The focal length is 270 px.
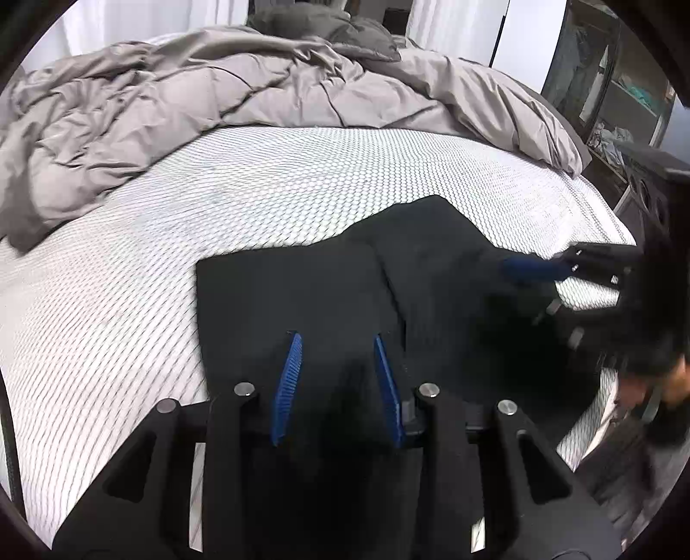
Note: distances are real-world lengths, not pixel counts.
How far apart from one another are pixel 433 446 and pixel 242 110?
0.56 meters

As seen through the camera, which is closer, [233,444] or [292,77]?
[233,444]

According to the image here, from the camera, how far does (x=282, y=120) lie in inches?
18.11

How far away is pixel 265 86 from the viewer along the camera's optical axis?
0.43 m

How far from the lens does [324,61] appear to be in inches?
18.26

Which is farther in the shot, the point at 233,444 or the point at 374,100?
the point at 374,100

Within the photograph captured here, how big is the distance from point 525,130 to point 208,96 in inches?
29.58

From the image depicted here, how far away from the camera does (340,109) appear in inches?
18.81

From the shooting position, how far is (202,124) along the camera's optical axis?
0.38 metres

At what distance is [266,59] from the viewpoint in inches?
16.51

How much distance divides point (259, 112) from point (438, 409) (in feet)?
1.81

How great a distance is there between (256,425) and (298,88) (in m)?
0.60

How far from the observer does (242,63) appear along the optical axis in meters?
0.40

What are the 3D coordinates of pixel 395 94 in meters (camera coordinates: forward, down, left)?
(0.501, -0.416, -0.131)

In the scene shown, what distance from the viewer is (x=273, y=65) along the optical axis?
1.406 feet

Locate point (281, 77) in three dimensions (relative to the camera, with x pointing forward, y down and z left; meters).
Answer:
(0.442, -0.421, 0.123)

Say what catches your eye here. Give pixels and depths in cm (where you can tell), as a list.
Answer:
- honeycomb-patterned mattress (130, 280)
- rumpled grey duvet (216, 99): 38.4 cm
